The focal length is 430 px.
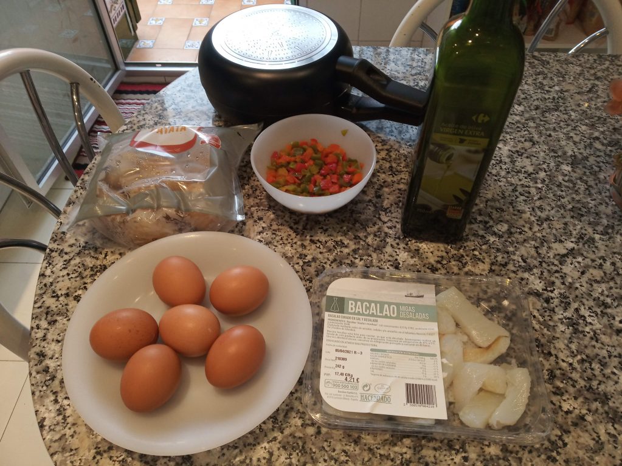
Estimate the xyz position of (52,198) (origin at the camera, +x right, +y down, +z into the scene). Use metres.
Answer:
(-1.10, -0.14, 1.83)

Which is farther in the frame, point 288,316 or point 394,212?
point 394,212

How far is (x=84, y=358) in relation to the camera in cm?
52

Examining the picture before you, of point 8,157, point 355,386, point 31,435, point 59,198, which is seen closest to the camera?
point 355,386

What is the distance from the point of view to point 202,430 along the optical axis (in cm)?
47

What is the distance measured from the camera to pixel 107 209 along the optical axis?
645 millimetres

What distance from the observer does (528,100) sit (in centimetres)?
92

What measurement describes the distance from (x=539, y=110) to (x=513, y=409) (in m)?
0.67

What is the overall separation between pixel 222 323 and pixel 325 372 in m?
0.16

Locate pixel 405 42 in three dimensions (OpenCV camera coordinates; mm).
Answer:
(251, -505, 1136)

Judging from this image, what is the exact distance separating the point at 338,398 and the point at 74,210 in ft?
1.68

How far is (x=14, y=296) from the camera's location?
150 cm

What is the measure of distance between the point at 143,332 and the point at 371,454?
309 mm

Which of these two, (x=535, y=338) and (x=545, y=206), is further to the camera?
(x=545, y=206)

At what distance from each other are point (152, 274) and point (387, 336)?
1.12 ft

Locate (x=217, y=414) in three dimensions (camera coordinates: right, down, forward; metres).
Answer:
(-0.11, 0.21, 0.50)

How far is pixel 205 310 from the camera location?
0.56 metres

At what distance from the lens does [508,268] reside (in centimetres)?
66

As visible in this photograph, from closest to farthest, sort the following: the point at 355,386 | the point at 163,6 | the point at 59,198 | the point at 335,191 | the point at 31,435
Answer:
the point at 355,386
the point at 335,191
the point at 31,435
the point at 59,198
the point at 163,6

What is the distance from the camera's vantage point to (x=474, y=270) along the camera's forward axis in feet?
2.14

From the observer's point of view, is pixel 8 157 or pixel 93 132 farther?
pixel 93 132

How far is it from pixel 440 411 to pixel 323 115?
518 millimetres

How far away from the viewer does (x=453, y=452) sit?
49 cm
